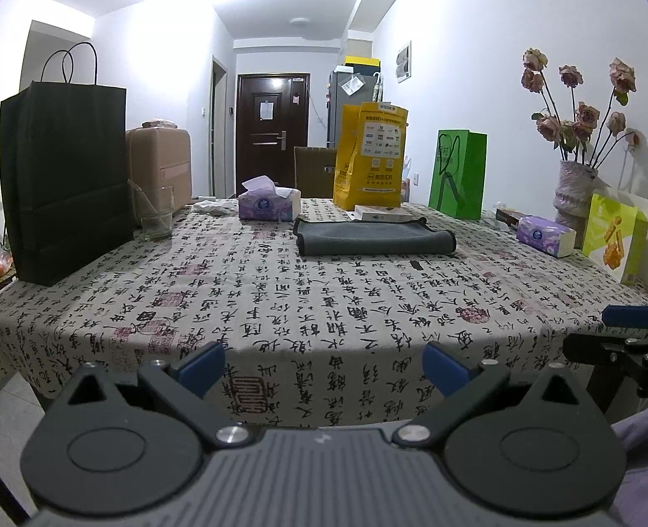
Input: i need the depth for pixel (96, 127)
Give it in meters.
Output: 0.400 meters from the camera.
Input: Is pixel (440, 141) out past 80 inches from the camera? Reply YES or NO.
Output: NO
